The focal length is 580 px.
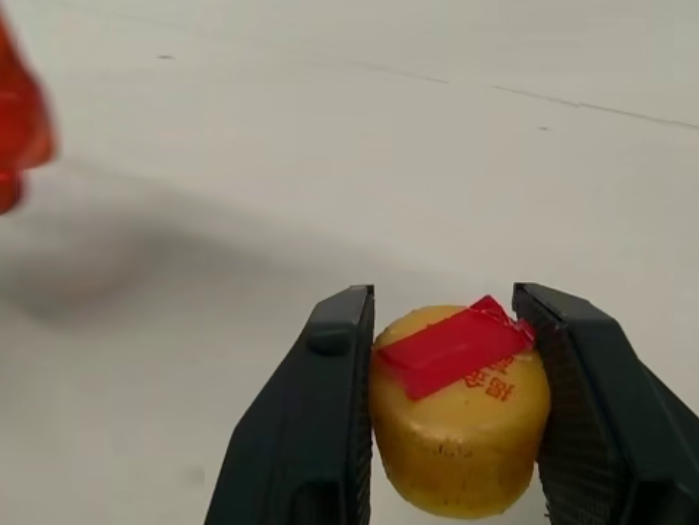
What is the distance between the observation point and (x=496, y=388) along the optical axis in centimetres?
7.6

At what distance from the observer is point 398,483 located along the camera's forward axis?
0.082 metres

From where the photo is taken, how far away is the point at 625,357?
2.81 inches

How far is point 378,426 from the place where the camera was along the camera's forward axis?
8.1cm

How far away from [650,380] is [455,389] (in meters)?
0.024

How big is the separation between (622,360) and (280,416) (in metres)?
0.043

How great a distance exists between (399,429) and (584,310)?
3.2 centimetres

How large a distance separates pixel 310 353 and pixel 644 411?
4.1 centimetres

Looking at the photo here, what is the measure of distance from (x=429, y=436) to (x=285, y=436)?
1.9 cm

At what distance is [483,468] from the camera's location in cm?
7.4

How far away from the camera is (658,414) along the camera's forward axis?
0.064 meters

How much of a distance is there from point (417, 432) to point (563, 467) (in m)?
0.020

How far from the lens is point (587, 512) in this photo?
67 mm

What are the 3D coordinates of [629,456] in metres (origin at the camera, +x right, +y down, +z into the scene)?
(0.030, 0.021, 0.060)

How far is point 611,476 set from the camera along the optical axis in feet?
0.199

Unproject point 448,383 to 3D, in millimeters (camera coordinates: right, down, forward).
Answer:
(13, 16, 77)

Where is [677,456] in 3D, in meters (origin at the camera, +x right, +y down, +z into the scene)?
(0.035, 0.021, 0.060)

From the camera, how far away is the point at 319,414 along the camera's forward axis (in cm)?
6.6
